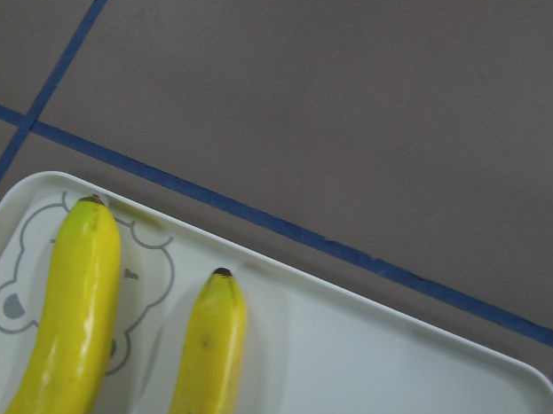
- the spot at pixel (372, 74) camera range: 33 cm
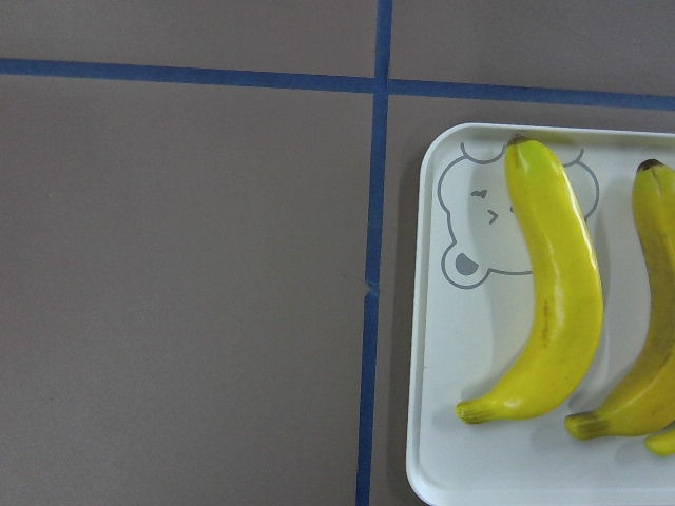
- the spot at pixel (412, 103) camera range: 33 cm
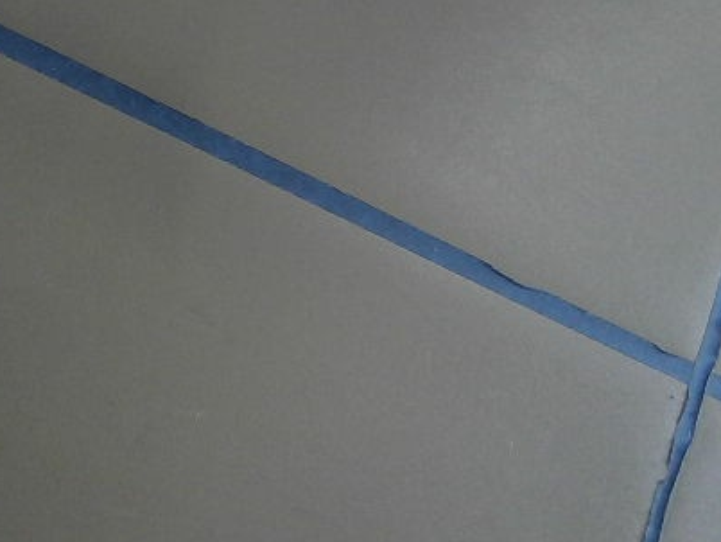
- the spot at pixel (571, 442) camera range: 36 cm
